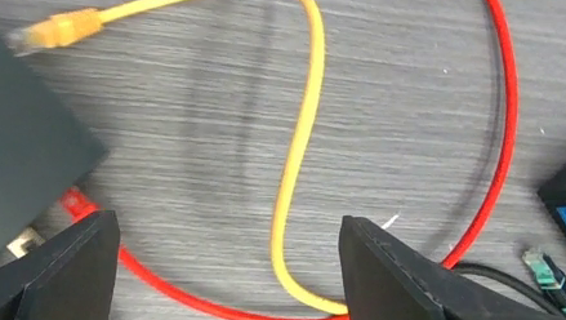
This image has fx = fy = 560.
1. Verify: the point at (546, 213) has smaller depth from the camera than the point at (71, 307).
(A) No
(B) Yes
A
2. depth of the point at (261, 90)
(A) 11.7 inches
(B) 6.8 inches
A
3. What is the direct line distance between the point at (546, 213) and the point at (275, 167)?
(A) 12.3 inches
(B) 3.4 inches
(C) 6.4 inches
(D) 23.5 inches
C
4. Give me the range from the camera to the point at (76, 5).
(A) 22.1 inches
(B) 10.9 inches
B
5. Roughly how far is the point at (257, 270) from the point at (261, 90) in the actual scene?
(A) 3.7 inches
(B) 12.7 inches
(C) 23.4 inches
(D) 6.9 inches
A
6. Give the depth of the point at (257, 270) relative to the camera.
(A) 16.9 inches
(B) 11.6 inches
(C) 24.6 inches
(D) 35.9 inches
B
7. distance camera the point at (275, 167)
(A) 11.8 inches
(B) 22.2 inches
A
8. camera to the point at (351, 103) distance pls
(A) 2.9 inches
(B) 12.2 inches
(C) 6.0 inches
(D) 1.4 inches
B
